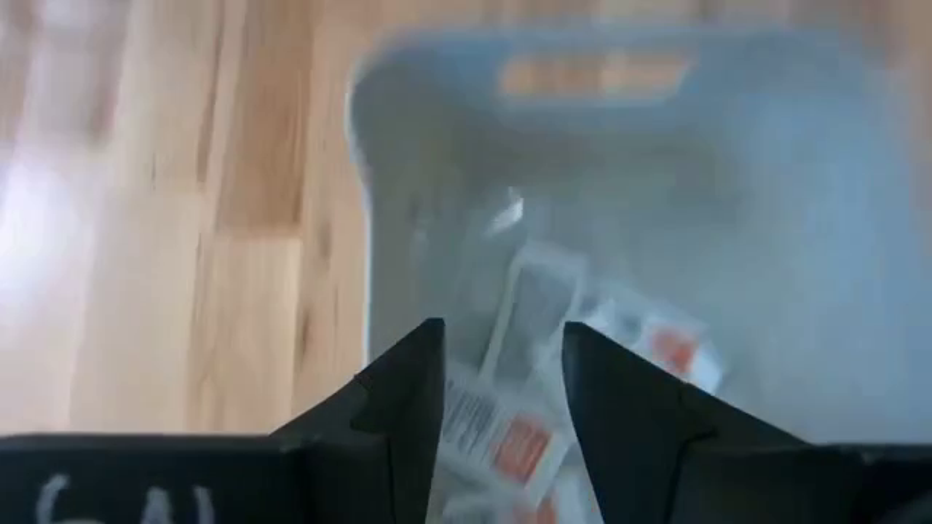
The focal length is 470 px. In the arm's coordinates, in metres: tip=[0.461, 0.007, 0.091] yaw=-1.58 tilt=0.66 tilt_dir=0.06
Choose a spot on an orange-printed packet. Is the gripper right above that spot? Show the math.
Orange-printed packet: pixel (503, 446)
Where the gripper would land: (507, 375)
Error right in the image: about -0.002 m
Error up in the image: about -0.026 m
Image right, in the arm's axes = (cos(yaw), sin(yaw)) = (cos(-1.58), sin(-1.58)) = (-0.009, -1.000)
Image up, in the arm's axes = (-sin(yaw), cos(yaw)) = (1.000, -0.009)
Move = error right * image right + error up * image up = -0.002 * (-0.009, -1.000) + (-0.026) * (1.000, -0.009) = (-0.026, 0.002) m
New position = tip + move = (0.461, 0.007) + (-0.026, 0.002) = (0.435, 0.009) m
Length of the move = sqrt((-0.026)^2 + 0.002^2) = 0.026 m
Lined up (within 0.02 m)? 0.026 >= 0.02, so no
